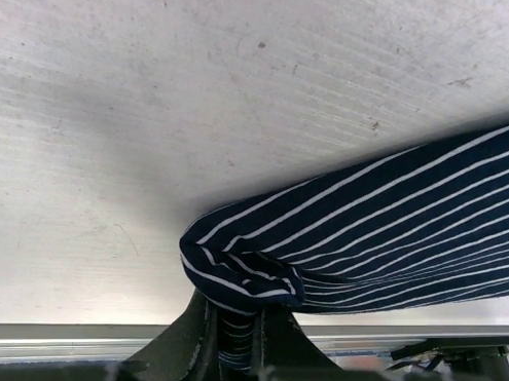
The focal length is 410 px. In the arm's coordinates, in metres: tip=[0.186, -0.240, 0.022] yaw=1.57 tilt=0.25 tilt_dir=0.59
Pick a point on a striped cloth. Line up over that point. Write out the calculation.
Striped cloth: at (477, 215)
Spot straight below the gripper: (241, 253)
Error right in the image ≈ 0.067 m
Error up in the image ≈ 0.043 m
Image right, in the arm's axes = (cos(yaw), sin(yaw)) = (cos(1.57), sin(1.57)) = (0.001, 1.000)
Image up, in the arm's axes = (-sin(yaw), cos(yaw)) = (-1.000, 0.001)
Move = error right × image right + error up × image up = 0.067 × (0.001, 1.000) + 0.043 × (-1.000, 0.001) = (-0.043, 0.067) m
Target = tip + move = (0.186, -0.240) + (-0.043, 0.067) = (0.143, -0.173) m
Distance to move = √((-0.043)² + 0.067²) = 0.080 m
Lined up before moving (within 0.02 m)? 0.080 ≥ 0.02, so no
